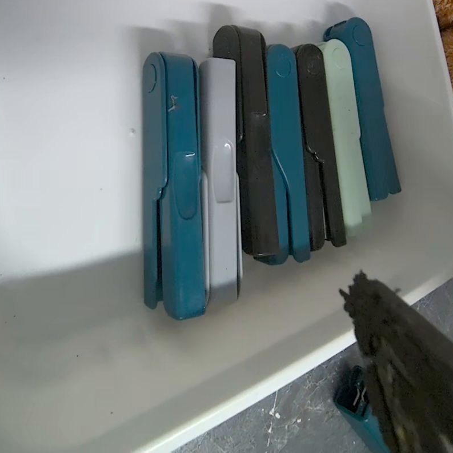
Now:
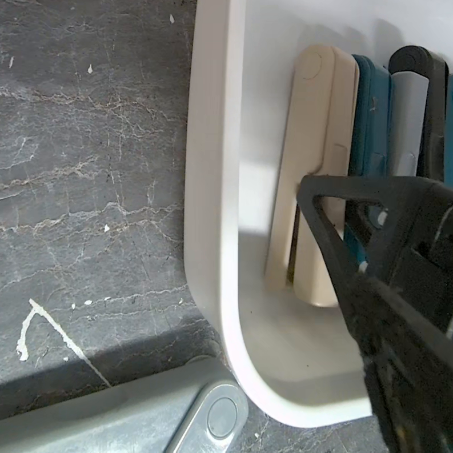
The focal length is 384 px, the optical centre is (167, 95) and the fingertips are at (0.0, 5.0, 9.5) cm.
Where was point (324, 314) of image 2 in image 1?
[192, 321]
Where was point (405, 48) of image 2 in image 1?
[220, 31]
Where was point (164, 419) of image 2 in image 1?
out of view
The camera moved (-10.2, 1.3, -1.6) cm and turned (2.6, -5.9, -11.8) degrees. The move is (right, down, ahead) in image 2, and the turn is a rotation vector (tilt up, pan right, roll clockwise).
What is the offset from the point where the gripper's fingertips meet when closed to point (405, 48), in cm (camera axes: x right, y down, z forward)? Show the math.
Match in image 1: (220, 31)
Lens distortion: small
Corrected for the turn = (220, 31) rotated by (-2.6, 5.9, 11.8) degrees = (271, 64)
Shift in x = 271 - 405 = -134 px
Pixels from centre = 271 - 167 = 104 px
Depth = (focal length * move right - pixels from centre * move ahead) / shift = (384 * (-10.2) - 104 * (-1.6)) / (-134) = (-3916.8 - (-166.4)) / (-134) = -3750.4 / (-134) = 28.0 cm
Right of the camera ≈ 17.3 cm
Down from the camera ≈ -3.2 cm
From the fingertips = (right, down, depth) - fingertips = (17.3, -3.2, 28.0) - (0.0, 5.0, 9.5) = (17.3, -8.2, 18.5) cm
Is that point where the fingertips would close? no
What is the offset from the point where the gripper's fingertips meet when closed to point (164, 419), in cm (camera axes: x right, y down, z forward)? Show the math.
Match in image 1: out of view, so can't triangulate
Depth by eye ≈ 18.9 cm
Right of the camera ≈ -0.1 cm
Down from the camera ≈ 15.0 cm
From the fingertips = (right, down, depth) - fingertips = (-0.1, 15.0, 18.9) - (0.0, 5.0, 9.5) = (-0.1, 10.0, 9.4) cm
Is that point where the fingertips would close? no
